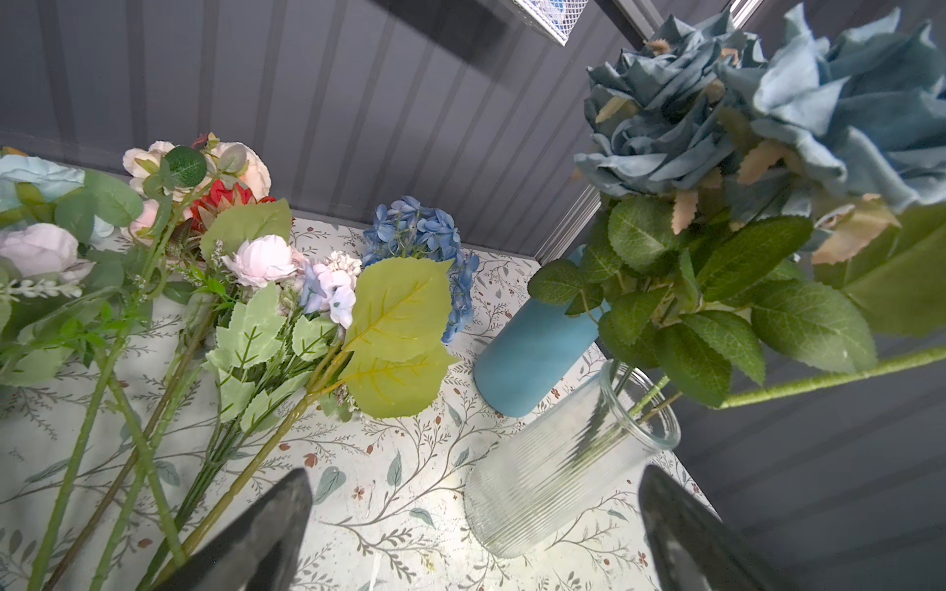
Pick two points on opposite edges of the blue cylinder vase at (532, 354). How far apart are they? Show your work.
Physical span ≈ 8.7 cm
Edges: (503, 328), (560, 379)
Span in the image = √((560 - 503)² + (379 - 328)²) = 76 px
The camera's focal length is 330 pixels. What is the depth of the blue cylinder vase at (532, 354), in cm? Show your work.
Depth = focal length × physical span / span in the image = 330 × 8.7 / 76 = 37.8 cm
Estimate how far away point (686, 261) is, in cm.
16.3
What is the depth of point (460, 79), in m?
0.49
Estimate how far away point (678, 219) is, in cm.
16.6
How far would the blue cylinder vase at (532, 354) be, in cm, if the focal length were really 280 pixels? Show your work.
Depth = focal length × physical span / span in the image = 280 × 8.7 / 76 = 32.1 cm
